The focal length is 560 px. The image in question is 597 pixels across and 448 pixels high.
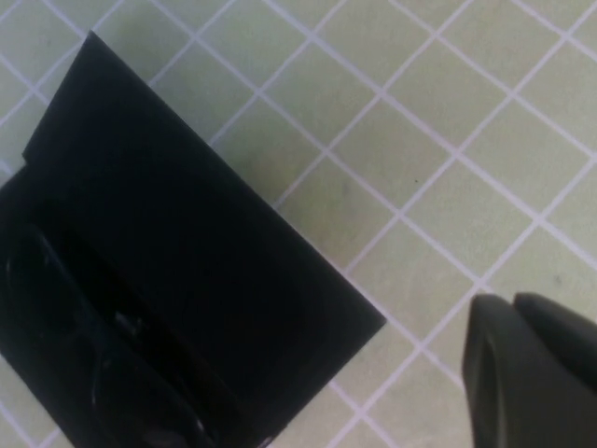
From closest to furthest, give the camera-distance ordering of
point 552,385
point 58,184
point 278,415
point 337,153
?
point 552,385 → point 278,415 → point 58,184 → point 337,153

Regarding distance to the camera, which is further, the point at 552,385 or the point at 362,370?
the point at 362,370

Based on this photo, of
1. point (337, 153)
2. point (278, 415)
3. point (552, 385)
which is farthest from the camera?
point (337, 153)

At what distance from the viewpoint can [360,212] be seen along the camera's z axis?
0.270 meters

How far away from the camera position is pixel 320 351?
0.692 ft

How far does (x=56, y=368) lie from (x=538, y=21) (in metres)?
0.271

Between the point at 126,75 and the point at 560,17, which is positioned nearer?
the point at 126,75

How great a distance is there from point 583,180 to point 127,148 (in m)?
0.202

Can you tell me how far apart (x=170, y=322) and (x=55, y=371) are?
5.4cm

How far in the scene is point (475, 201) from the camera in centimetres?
26.4

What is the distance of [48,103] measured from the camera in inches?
12.02

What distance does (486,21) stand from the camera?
0.915 feet

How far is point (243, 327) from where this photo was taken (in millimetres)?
221

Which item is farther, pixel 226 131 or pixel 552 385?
pixel 226 131

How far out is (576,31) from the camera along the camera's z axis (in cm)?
27.2

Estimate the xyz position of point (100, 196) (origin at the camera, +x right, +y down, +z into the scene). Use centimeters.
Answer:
(-8.3, -1.7, 24.1)

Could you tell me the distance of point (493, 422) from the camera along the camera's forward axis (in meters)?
0.064

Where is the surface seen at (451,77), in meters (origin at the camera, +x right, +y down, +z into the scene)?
(0.075, -0.077, 0.276)

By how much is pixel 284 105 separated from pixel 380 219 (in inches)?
2.98

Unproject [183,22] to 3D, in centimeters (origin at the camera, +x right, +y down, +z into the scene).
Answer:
(-6.0, -11.3, 30.2)

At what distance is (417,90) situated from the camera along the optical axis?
0.277 metres

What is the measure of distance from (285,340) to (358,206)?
0.276 ft

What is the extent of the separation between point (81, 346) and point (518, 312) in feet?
0.620
